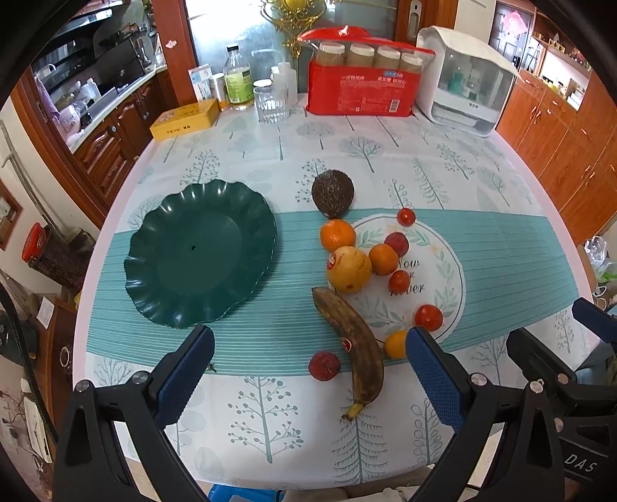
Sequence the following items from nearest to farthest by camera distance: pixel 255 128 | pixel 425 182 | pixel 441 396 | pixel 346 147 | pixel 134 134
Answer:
pixel 441 396
pixel 425 182
pixel 346 147
pixel 255 128
pixel 134 134

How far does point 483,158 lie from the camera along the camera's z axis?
17.71 inches

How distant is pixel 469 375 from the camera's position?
0.065 metres

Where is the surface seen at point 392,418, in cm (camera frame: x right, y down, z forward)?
(9.7, 17.7, 21.4)

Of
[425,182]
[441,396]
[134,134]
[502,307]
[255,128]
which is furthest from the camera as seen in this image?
[134,134]

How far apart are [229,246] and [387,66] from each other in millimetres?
521

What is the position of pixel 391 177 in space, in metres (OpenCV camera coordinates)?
(0.153, -0.152, 0.393)

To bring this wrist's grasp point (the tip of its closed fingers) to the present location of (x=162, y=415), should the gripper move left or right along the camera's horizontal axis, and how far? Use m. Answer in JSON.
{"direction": "left", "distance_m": 0.049}

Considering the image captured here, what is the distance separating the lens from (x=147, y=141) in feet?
4.412

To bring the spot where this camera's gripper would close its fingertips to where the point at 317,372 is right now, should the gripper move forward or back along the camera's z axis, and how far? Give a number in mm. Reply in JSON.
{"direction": "forward", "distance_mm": 96}

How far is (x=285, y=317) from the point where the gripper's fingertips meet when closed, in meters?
0.152

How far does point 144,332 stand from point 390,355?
0.319 metres

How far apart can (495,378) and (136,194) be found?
0.719 m

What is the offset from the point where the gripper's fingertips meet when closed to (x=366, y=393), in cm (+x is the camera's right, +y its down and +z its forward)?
(6.1, 10.0, 8.1)

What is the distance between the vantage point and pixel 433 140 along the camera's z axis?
46.9 cm

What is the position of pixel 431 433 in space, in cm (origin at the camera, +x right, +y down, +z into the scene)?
(14.8, 20.4, 19.9)

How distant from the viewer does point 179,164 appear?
43.1 cm

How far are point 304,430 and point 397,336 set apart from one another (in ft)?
0.484

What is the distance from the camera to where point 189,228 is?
33.5cm

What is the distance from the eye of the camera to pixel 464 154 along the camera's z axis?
44.8 cm

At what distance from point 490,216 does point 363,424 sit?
0.421 metres

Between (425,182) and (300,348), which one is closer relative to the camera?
(300,348)

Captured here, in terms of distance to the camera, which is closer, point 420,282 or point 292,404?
point 292,404

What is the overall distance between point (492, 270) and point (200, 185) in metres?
0.504

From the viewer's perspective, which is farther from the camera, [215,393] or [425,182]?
[425,182]

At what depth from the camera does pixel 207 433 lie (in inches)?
8.08

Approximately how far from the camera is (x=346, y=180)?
31.6 centimetres
